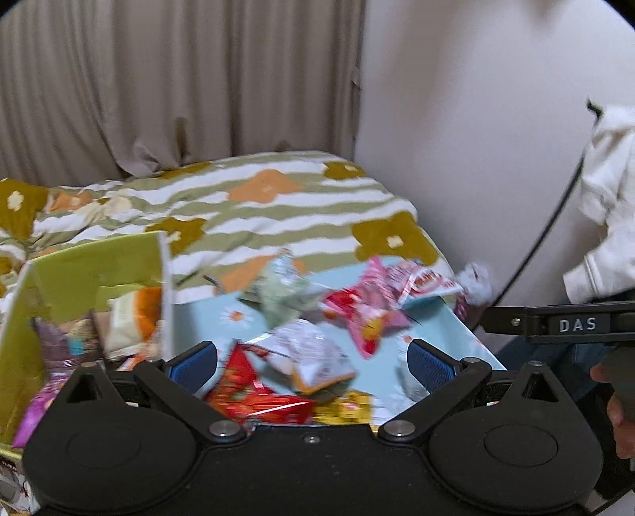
Give me the depth of the striped flowered quilt seen at (278, 207). (Unit: centimeters) A rough figure will do. Just the number.
=> 100
How far away from the viewer does the pale green bag seen at (281, 289) sit (centimeters)? A rough figure will do. Just the number.
=> 39
How far away from the viewer does the light blue mat seen at (444, 329) sit (centimeters)? A rough figure will do. Just the number.
=> 43
Please tell me whether the wall seen at (476, 138) or the green-lined box seen at (94, 258) is farther from the camera.
=> wall
Camera-to-curtain seen at (178, 79) range (centimeters)? A rough figure will do. Just the number.
=> 97
What's the depth of the pink bag seen at (365, 317) in this frame (centimeters)? A rough figure will do. Just the number.
=> 39
